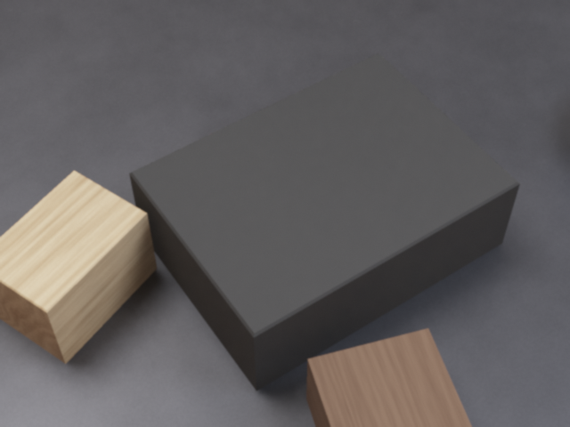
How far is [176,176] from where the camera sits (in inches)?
13.08

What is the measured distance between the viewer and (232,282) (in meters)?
0.305

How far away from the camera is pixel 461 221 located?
32.4cm

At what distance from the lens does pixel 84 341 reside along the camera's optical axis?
0.331m

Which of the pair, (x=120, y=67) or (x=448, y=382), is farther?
(x=120, y=67)

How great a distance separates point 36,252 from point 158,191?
0.148 ft

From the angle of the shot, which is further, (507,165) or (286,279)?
(507,165)

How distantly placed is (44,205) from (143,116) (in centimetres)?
8.5

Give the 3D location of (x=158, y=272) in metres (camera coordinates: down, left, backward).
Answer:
(0.022, 0.046, -0.351)

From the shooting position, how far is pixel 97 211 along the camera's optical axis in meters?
0.326

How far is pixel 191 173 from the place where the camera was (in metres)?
0.333

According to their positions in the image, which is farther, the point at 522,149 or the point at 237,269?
the point at 522,149

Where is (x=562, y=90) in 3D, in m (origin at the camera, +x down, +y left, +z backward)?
(-0.052, -0.118, -0.409)

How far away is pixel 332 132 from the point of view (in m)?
0.345

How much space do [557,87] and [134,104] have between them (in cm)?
18.0

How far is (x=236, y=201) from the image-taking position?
0.325 meters

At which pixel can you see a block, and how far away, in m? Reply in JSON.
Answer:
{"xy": [72, 264], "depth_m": 0.313}

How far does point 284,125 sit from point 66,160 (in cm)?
9.6
